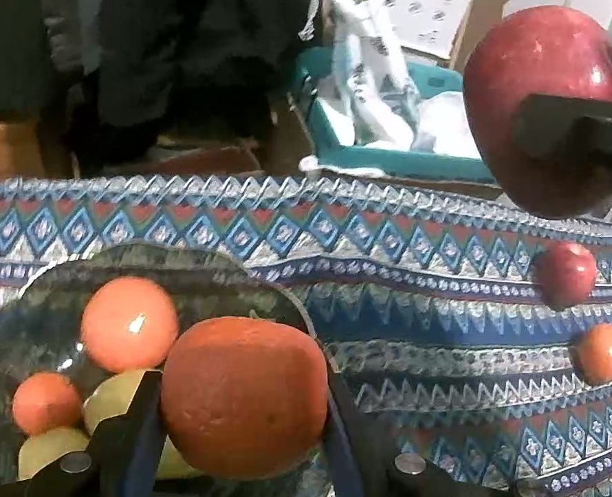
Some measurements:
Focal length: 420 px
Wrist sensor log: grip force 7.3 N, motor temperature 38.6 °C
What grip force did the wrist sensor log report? The grip force was 7.3 N.
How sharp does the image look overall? Somewhat soft and grainy
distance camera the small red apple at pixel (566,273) The camera is 39.3 cm from the small red apple at pixel (566,273).
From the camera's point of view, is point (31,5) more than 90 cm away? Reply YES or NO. NO
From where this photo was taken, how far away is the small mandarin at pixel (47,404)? It's 20.8 cm away.
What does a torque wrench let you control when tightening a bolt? It lets you control how much torque is applied to the bolt.
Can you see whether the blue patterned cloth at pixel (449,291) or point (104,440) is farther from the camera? the blue patterned cloth at pixel (449,291)
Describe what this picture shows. A gripper holds an orange fruit over a bowl of fruit on a patterned cloth, with a red apple held at the upper right and more fruit on the table.
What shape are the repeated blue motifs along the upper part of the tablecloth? Diamonds
